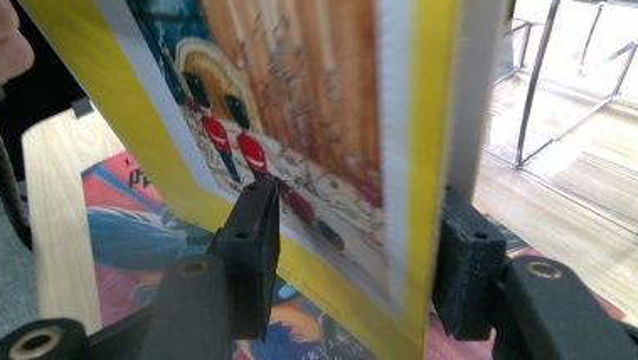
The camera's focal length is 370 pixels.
1. For this image, determine the depth of the spot at pixel (x=283, y=307). Give it in millimetres.
165 millimetres.
2. What depth does the camera see the spot at pixel (x=91, y=285) at? Give it in millimetres.
243 millimetres.
3. Let me know the depth of the spot at pixel (x=591, y=232). Give it in millimetres.
211 millimetres.
4. How far back from the lens is the spot at pixel (x=522, y=64)? Give it in millimetres.
347 millimetres.
5. How far does the spot at pixel (x=138, y=211) lie from the point of view of this shot? Give it in millimetres.
214 millimetres.
6. At what distance from the camera does the spot at pixel (x=564, y=248) appear? Give it in millimetres.
207 millimetres.
